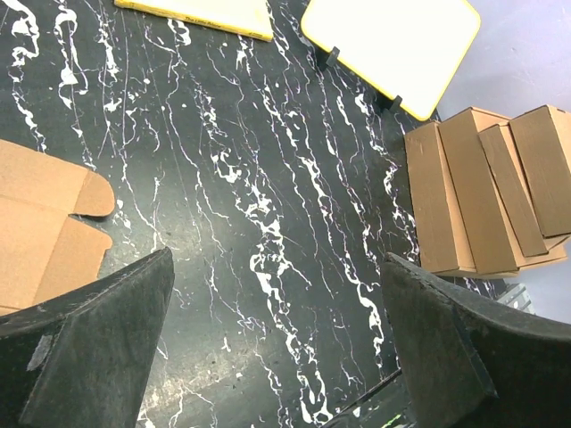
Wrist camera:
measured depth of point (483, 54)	70 cm
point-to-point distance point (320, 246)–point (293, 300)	9 cm
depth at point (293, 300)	43 cm
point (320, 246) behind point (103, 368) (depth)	38 cm
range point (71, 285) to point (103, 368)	25 cm
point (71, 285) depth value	30 cm
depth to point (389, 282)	14 cm
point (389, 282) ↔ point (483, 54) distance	76 cm
